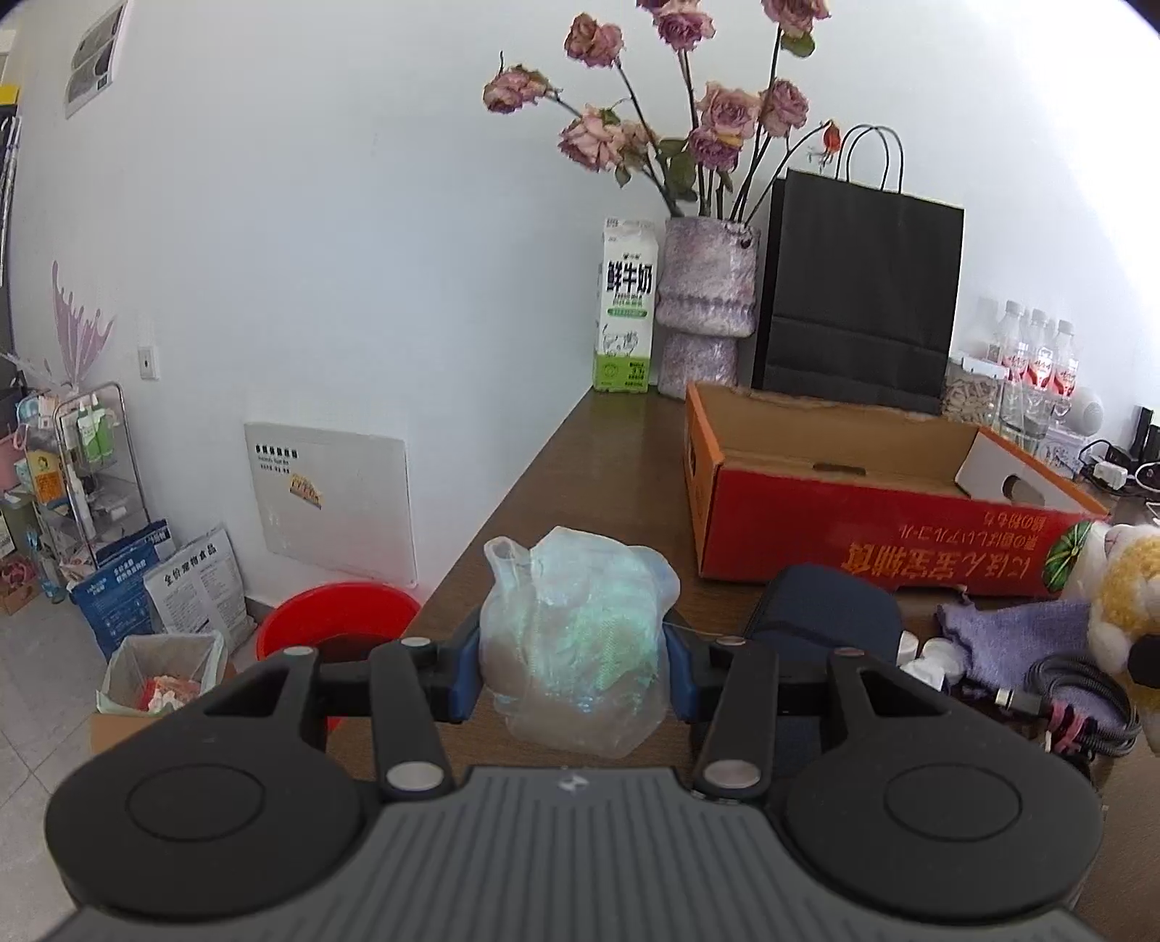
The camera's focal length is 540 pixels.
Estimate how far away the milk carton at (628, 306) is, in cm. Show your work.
Physical size ~ 7.1 cm
Edge pixels: (600, 304), (654, 308)
Size in the image = sqrt((654 - 600)**2 + (308 - 304)**2) = 54 px
Depth = focal length * physical size / size in the image = 540 * 7.1 / 54 = 71.0 cm
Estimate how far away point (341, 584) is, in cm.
101.9
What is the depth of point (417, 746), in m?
0.066
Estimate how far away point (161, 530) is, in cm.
117.2
